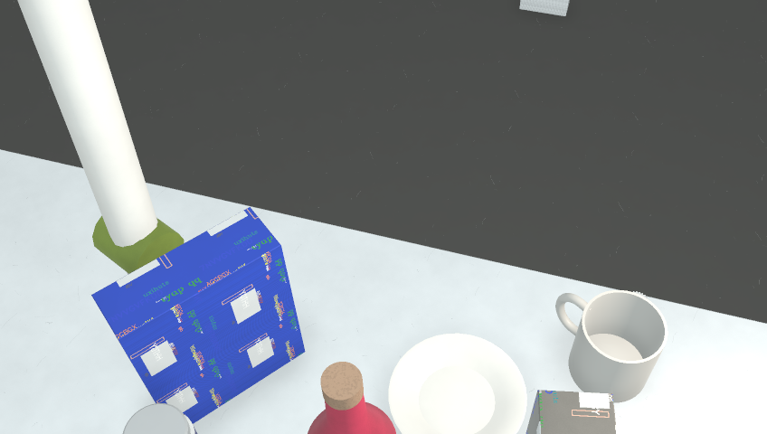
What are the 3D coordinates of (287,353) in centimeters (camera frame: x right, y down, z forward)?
(-10.8, 15.2, 90.6)

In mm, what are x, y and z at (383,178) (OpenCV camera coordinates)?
(-1, -98, 2062)

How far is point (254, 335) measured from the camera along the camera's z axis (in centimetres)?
84.0

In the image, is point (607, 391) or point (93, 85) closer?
point (93, 85)

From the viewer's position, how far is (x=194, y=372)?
81.4cm

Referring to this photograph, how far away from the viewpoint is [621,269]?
6.141ft

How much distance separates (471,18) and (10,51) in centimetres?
137.5

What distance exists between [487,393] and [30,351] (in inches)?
20.81

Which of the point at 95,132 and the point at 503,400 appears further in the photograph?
the point at 503,400

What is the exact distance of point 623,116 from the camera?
216.9cm

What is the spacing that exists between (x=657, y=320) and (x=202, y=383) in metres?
0.478

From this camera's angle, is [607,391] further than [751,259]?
No

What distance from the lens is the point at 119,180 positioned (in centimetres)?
71.6

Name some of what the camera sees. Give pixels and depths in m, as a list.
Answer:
- box (207, 316): 0.765 m
- plate (457, 388): 0.893 m

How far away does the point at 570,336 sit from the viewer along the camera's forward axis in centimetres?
93.2

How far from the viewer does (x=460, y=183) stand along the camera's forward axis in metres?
2.043

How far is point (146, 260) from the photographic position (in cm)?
78.5

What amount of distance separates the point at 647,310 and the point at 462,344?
203 millimetres
